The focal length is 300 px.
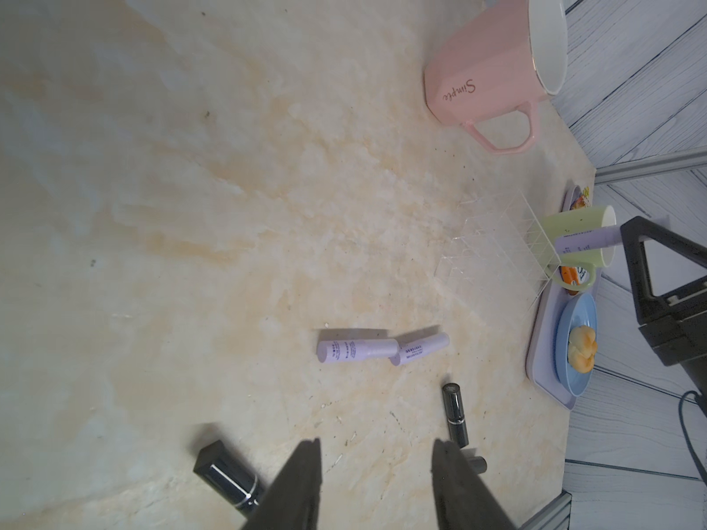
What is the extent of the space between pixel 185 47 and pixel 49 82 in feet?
0.22

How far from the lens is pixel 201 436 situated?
0.19 meters

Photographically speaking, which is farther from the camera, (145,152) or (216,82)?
(216,82)

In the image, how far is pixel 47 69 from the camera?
15.3 centimetres

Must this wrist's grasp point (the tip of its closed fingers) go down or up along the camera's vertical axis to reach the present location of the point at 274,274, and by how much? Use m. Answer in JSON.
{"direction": "up", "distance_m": 0.048}

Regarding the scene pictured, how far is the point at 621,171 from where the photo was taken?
68.4 centimetres

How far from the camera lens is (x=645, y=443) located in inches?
22.94

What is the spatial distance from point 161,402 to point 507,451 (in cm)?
49.7

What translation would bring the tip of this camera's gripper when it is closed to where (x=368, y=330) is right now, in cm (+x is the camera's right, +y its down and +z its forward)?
(1.0, 0.3, 18.1)

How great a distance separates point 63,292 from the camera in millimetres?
154

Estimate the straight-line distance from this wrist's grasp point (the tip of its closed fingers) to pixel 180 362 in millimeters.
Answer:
143

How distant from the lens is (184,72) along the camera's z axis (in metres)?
0.19

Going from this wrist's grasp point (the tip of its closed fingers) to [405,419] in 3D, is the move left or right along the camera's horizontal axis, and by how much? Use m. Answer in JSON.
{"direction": "right", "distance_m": 0.051}

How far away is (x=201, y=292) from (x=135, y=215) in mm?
52

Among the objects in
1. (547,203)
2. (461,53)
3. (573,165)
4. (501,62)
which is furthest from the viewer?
(573,165)

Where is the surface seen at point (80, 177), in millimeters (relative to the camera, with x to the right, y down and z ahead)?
(-136, -41, 159)

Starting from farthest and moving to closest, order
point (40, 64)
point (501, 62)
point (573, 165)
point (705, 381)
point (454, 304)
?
point (573, 165)
point (454, 304)
point (501, 62)
point (705, 381)
point (40, 64)

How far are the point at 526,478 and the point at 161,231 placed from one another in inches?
25.55

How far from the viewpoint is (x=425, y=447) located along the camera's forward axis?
0.32m

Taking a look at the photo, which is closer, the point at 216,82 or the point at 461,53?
the point at 216,82

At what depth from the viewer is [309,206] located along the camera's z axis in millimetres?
236

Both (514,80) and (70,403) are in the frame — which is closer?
(70,403)

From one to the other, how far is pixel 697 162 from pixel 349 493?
2.932ft

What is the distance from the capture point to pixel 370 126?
0.892 feet

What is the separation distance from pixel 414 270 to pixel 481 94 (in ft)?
0.53

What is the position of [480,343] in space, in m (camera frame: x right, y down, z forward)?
(0.174, 0.101, 0.392)

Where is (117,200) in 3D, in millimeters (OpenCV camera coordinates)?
(-125, -32, 167)
